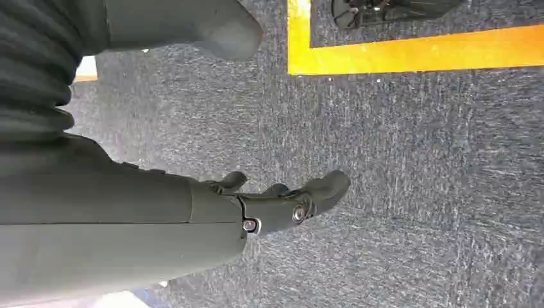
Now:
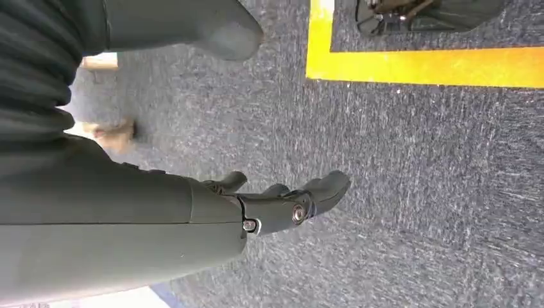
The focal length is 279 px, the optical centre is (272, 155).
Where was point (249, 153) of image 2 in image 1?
[238, 155]
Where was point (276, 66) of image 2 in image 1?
[258, 66]
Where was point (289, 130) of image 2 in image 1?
[276, 128]
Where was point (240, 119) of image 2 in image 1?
[226, 121]
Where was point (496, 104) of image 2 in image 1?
[471, 85]
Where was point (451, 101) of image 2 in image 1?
[429, 86]
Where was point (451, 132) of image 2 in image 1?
[432, 116]
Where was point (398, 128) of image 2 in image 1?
[381, 116]
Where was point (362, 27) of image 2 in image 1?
[338, 21]
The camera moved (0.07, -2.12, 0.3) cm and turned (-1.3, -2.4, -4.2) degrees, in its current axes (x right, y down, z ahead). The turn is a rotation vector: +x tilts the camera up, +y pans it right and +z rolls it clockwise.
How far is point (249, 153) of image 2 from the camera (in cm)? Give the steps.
In image 1: (238, 155)
Lens distortion: small
Corrected for the turn = (238, 155) rotated by (1.3, 2.4, 4.2) degrees = (250, 147)
Disparity in y = 147 - 153 = -6 px, too small to triangulate
Depth ≈ 88.0 cm
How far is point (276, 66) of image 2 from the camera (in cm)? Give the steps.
In image 1: (258, 66)
Lens distortion: small
Corrected for the turn = (258, 66) rotated by (1.3, 2.4, 4.2) degrees = (276, 59)
Disparity in y = 59 - 66 = -7 px, too small to triangulate
Depth ≈ 75.9 cm
